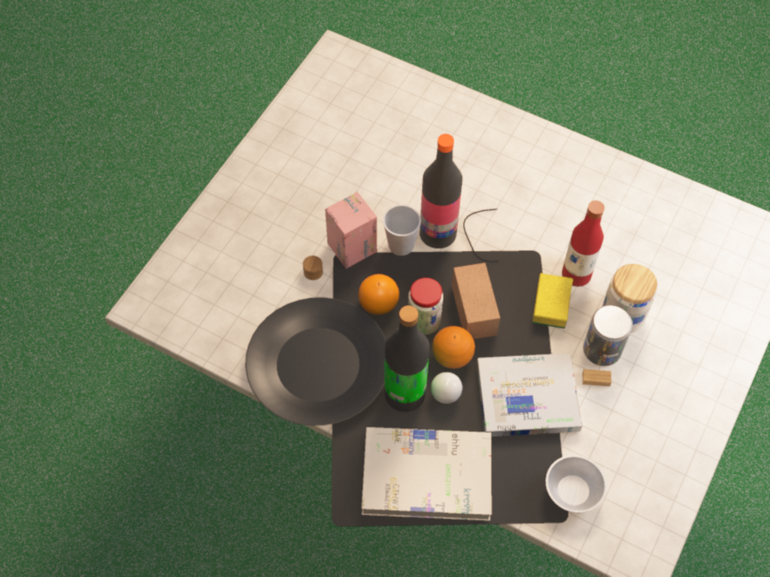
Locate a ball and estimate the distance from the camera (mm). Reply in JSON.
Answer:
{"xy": [446, 388], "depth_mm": 2014}

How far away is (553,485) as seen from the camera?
1.964 metres

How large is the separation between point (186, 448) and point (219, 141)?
977mm

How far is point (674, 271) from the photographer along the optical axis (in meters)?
2.209

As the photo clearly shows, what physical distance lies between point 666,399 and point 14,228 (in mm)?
1946

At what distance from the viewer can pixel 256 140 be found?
2.370 m

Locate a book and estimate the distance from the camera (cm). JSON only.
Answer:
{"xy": [427, 474], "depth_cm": 195.3}

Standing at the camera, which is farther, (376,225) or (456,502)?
(376,225)

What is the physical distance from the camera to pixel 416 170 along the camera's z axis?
233.2cm

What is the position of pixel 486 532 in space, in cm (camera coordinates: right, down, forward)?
(24.8, 59.3, 270.9)

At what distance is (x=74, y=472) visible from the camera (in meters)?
2.782

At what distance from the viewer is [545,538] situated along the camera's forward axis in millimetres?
1930

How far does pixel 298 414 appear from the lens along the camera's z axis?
202.7 cm

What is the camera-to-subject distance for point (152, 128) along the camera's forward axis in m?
3.339

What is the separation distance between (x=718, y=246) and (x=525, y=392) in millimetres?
534

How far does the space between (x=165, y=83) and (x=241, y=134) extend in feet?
1.037

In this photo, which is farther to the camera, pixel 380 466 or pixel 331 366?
pixel 331 366

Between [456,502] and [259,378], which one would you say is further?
[259,378]

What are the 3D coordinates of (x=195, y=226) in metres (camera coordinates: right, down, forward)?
(-0.384, -0.126, 2.257)
